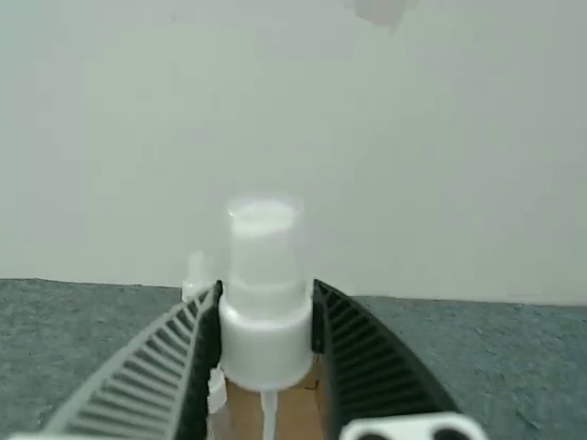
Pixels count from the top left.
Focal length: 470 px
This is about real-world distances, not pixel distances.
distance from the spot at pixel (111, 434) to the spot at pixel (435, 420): 0.053 m
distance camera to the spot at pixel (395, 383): 0.091 m
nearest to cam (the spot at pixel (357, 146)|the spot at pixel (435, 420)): the spot at pixel (435, 420)
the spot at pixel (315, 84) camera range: 0.503 m
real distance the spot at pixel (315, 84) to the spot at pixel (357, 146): 0.090 m
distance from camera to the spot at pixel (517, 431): 0.479 m
